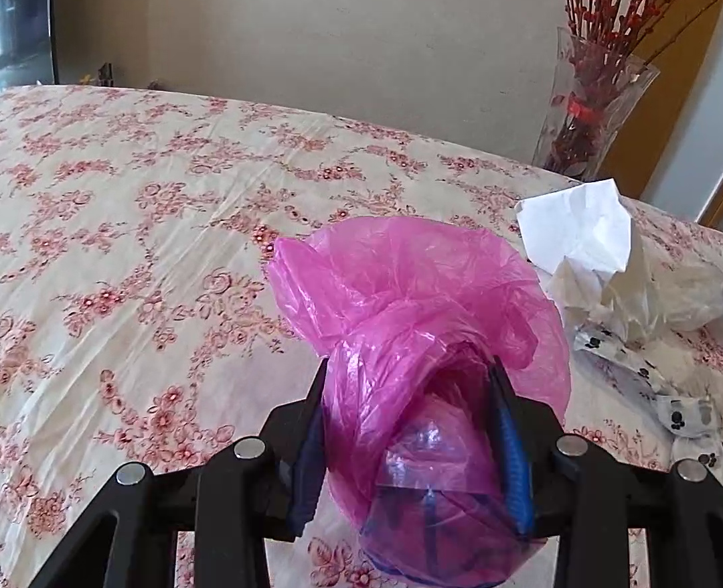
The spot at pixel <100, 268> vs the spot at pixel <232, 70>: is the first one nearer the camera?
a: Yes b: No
a
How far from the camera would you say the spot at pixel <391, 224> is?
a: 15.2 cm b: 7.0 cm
a
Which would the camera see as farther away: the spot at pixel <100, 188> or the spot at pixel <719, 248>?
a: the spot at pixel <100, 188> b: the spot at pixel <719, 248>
b
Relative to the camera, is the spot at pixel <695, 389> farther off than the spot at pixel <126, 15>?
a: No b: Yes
a
